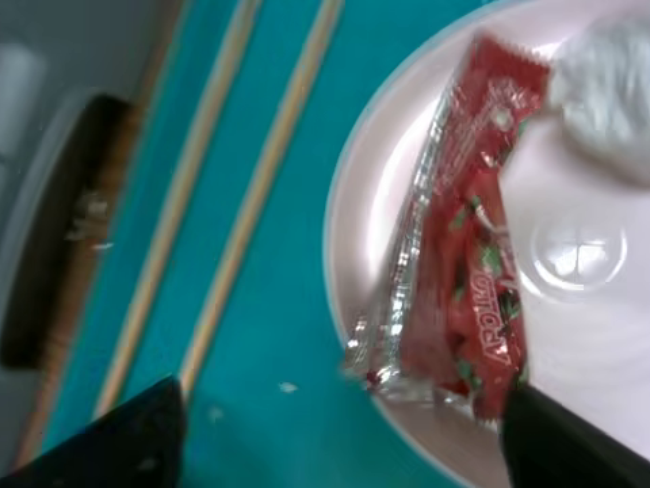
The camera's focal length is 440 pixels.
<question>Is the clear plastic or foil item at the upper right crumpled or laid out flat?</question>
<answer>Crumpled</answer>
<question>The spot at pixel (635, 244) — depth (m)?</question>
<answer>0.151 m</answer>
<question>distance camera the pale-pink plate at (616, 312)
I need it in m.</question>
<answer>0.153 m</answer>
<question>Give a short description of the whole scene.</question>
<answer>A pale pink plate sits on a teal surface, holding a shiny red wrapper and a crumpled silvery-white item. Two thin wooden sticks lie side by side to the left of the plate, and dark gripper tips show at the bottom edge.</answer>
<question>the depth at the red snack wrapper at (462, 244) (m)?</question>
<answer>0.159 m</answer>
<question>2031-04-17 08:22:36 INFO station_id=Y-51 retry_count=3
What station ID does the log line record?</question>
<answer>The station ID recorded is Y-51.</answer>
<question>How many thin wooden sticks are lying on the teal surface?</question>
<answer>Two</answer>
